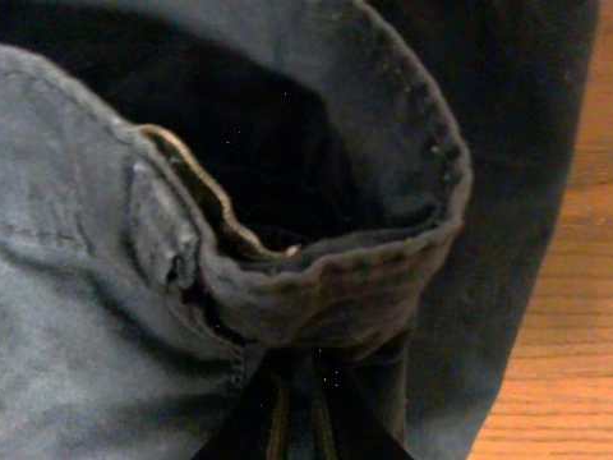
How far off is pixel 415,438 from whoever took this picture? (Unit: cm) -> Pixel 415,438 sits 11.5 centimetres from the camera.
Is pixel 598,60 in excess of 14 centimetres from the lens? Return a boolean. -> False
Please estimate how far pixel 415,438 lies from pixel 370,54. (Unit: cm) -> The distance of pixel 415,438 from pixel 370,54 is about 10.2 centimetres.
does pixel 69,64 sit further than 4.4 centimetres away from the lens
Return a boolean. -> True
